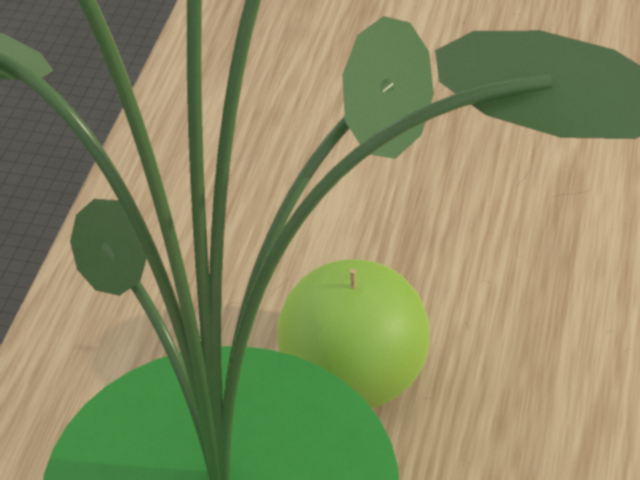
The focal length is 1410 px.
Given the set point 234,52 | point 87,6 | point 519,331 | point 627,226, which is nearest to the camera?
point 87,6

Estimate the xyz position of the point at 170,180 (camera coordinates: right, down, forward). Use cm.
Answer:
(-8.0, -3.2, 75.2)

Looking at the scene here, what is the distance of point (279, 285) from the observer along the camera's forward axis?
2.288ft

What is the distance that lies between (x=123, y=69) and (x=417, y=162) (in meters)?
0.419

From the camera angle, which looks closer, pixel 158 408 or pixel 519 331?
pixel 158 408

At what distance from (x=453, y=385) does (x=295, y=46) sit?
26.6cm

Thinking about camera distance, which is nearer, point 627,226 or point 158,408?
point 158,408

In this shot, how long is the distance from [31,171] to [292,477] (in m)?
1.501

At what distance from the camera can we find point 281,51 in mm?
828

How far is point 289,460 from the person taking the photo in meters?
0.489

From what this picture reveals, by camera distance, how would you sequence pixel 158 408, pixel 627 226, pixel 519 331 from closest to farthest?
pixel 158 408 → pixel 519 331 → pixel 627 226

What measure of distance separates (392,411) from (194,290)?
0.122m

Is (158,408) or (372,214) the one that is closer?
(158,408)

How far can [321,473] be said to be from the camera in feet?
1.592

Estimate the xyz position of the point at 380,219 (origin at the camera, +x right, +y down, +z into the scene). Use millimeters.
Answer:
(31, -11, 728)

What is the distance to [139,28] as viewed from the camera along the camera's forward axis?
7.037ft

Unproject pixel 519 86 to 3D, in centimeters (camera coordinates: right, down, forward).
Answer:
(5.2, -4.0, 36.7)

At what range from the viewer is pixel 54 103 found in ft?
1.245

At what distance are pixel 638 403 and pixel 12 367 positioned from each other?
0.291 m

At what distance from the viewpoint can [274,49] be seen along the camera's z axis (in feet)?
2.721

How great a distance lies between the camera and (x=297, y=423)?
50.0cm

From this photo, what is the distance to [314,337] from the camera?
604 millimetres

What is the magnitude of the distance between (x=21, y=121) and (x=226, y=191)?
1664 mm
